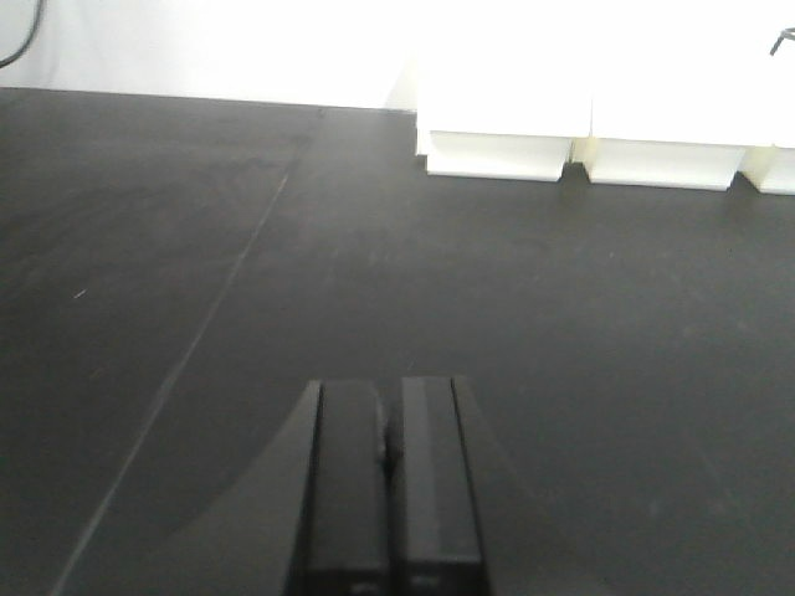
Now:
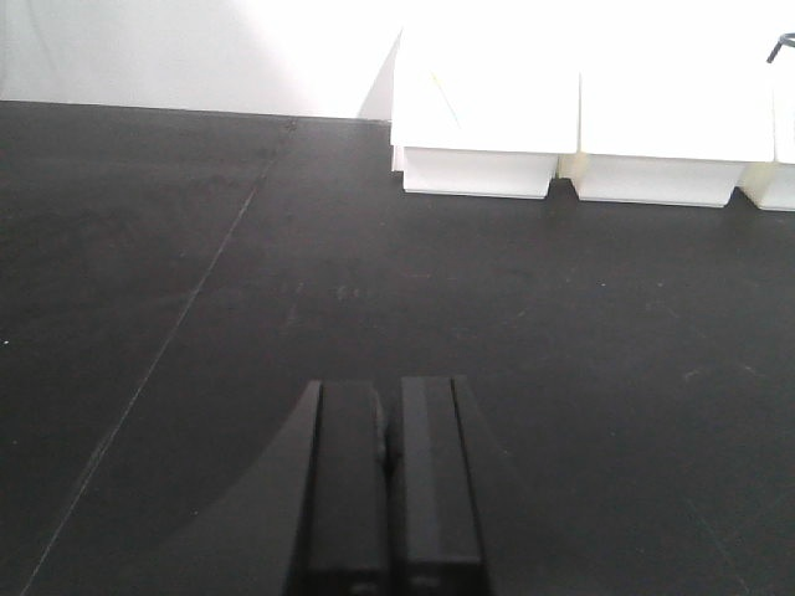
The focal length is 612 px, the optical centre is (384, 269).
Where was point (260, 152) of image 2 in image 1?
[293, 137]
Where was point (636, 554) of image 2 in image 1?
[630, 469]
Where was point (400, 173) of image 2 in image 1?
[424, 156]
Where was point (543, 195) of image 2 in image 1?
[557, 178]
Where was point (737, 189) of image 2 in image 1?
[738, 173]
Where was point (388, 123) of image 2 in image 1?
[412, 113]
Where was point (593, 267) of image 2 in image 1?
[601, 240]
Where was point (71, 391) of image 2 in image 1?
[140, 333]
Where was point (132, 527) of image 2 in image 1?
[201, 437]
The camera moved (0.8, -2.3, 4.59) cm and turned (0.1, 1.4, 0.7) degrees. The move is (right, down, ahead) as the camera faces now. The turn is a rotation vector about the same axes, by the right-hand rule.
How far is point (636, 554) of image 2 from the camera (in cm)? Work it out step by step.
Match in image 1: (630, 469)
Lens distortion: small
Corrected for the turn = (630, 469) rotated by (-0.1, -1.4, -0.7) degrees = (615, 465)
Shift in y = 465 - 554 = -89 px
Pixels from centre = 465 - 269 = 196 px
Depth = (focal length * move down - pixels from centre * move ahead) / shift = (612 * (-2.3) - 196 * 4.59) / (-89) = (-1407.6 - 899.64) / (-89) = -2307.24 / (-89) = 25.9 cm
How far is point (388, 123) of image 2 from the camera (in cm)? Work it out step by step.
Match in image 1: (412, 113)
Lens distortion: small
Corrected for the turn = (412, 113) rotated by (-0.1, -1.4, -0.7) degrees = (395, 114)
Shift in y = 114 - 123 = -9 px, too small to triangulate
Depth by eye: about 71.7 cm
